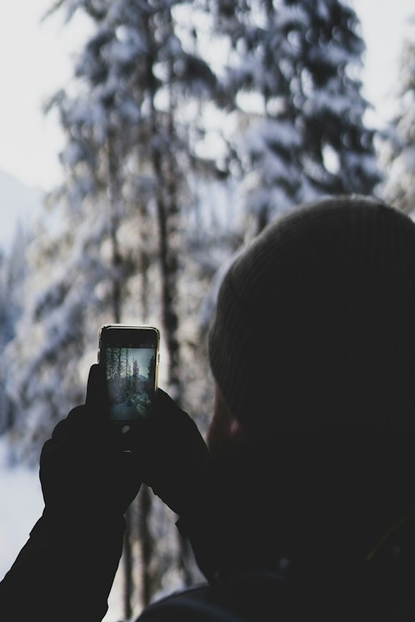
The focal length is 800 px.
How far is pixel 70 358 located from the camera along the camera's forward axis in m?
16.1

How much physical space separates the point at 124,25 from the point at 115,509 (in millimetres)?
13849

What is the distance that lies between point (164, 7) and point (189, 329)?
5.36 metres

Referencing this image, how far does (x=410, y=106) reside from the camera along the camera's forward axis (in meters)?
20.1

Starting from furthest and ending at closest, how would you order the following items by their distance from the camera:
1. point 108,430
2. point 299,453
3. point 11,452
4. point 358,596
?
point 11,452
point 108,430
point 299,453
point 358,596

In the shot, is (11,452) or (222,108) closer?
(222,108)

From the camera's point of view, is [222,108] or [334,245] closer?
[334,245]

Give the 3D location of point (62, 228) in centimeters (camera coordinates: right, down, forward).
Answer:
(-296, -165, 1646)

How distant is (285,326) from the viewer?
134 centimetres

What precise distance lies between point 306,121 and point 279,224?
43.8 ft

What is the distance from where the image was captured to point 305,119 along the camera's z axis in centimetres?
1437

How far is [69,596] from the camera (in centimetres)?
130

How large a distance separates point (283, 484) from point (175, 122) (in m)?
13.6

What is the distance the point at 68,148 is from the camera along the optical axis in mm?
14901

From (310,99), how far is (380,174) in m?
1.80

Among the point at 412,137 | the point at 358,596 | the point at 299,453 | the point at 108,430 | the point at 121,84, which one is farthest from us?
the point at 412,137

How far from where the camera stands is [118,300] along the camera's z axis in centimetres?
1508

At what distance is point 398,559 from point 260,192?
40.0 ft

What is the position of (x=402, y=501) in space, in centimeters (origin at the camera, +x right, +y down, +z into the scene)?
(29, 29, 120)

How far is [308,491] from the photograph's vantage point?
46.6 inches

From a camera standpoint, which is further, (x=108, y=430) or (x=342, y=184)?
(x=342, y=184)

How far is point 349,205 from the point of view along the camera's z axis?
4.64ft

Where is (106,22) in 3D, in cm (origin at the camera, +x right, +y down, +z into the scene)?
(-177, -492, 1445)
